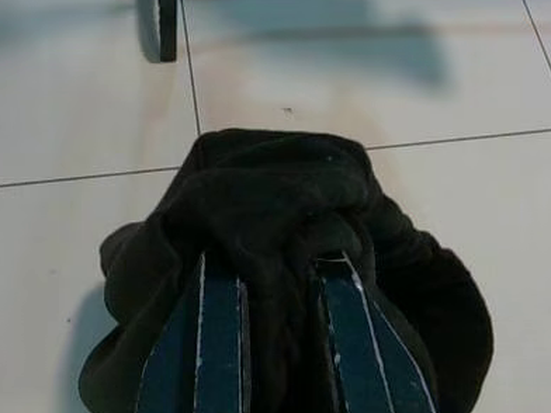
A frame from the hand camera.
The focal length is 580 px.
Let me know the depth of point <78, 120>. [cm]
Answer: 81.4 cm
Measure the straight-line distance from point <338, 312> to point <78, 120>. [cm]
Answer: 80.5 cm
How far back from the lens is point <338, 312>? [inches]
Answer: 3.2 in
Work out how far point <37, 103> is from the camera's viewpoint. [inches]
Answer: 32.0 in
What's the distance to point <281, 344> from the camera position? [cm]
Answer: 8.6 cm
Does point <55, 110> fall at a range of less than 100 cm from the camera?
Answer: Yes
